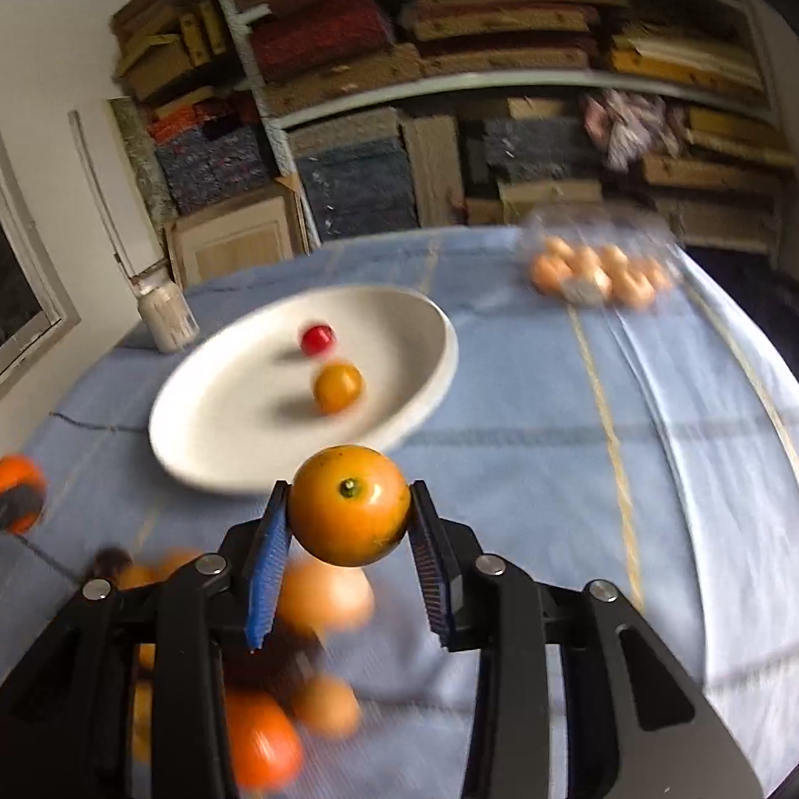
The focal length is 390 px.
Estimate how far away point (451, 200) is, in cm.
116.8
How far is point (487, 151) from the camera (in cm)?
98.8
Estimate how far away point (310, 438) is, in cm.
27.4
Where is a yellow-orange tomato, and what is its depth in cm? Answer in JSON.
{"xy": [347, 503], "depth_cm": 9.8}
